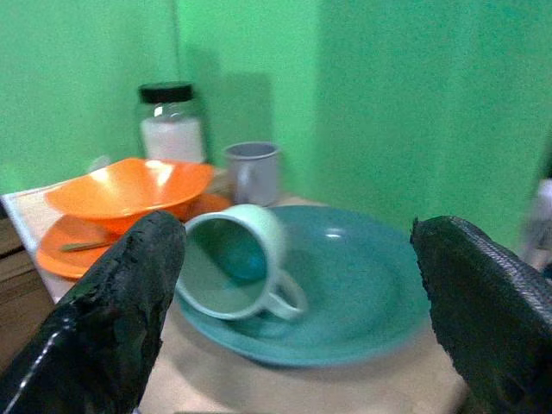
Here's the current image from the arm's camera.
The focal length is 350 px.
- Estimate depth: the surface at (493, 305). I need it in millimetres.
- roughly 66 mm
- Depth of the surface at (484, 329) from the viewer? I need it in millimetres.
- roughly 69 mm
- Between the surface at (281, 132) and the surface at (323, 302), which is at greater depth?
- the surface at (281, 132)
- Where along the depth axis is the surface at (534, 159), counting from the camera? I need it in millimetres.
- roughly 284 mm
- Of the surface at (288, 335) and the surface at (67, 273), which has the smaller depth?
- the surface at (288, 335)
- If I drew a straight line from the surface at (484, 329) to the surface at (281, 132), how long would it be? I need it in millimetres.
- roughly 440 mm
